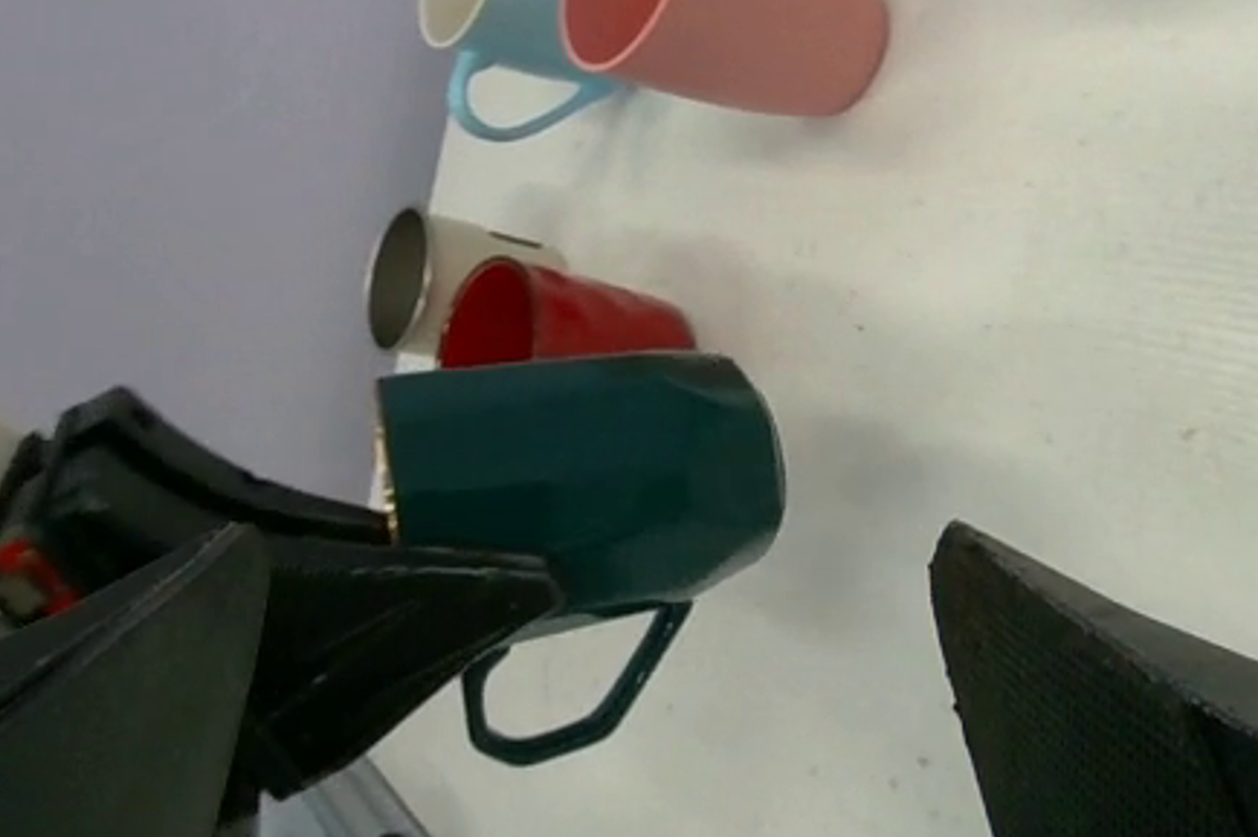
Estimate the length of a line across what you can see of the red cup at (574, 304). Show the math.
Actual size ≈ 9.3 cm
Endpoints: (449, 315), (660, 298)
Size in the image = √((660 - 449)² + (315 - 298)²) = 212 px
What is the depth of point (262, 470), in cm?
77.4
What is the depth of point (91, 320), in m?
0.70
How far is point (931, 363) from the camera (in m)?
0.39
